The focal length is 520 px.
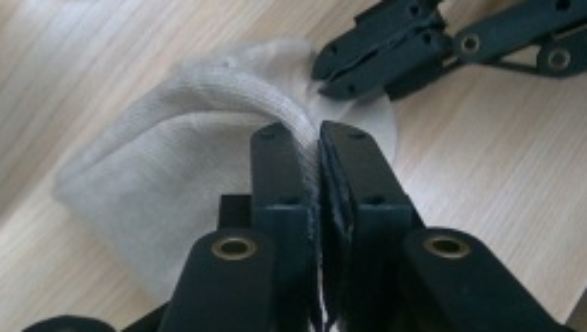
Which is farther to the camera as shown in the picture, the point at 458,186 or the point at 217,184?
the point at 458,186

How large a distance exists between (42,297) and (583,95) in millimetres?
210

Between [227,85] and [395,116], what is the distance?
0.234 ft

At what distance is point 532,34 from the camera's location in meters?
0.14

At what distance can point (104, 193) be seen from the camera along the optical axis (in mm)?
158

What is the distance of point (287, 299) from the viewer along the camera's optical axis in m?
0.09

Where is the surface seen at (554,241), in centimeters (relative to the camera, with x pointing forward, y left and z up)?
(20.1, -9.8, -2.9)

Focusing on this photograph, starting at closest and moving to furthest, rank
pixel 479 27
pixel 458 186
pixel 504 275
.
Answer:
pixel 504 275 < pixel 479 27 < pixel 458 186

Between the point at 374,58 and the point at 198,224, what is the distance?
0.07m

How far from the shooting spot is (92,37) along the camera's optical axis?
16.9 centimetres

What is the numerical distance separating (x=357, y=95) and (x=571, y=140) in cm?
9.9

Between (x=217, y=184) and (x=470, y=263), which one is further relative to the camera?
(x=217, y=184)

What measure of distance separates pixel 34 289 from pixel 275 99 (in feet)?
0.31

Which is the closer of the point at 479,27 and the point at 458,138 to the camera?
the point at 479,27

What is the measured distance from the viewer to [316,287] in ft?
0.30

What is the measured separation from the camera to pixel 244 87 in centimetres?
14.3

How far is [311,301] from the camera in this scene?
0.292 feet

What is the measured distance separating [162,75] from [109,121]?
2.3cm

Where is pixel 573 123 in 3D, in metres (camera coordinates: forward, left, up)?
(0.208, -0.109, 0.016)

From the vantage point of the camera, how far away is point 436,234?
0.08 meters

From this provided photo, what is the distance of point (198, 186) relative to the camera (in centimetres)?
15.9

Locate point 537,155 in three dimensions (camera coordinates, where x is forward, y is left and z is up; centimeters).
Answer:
(20.3, -9.3, 0.4)

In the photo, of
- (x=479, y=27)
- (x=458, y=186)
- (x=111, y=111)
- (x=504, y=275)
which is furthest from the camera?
(x=458, y=186)
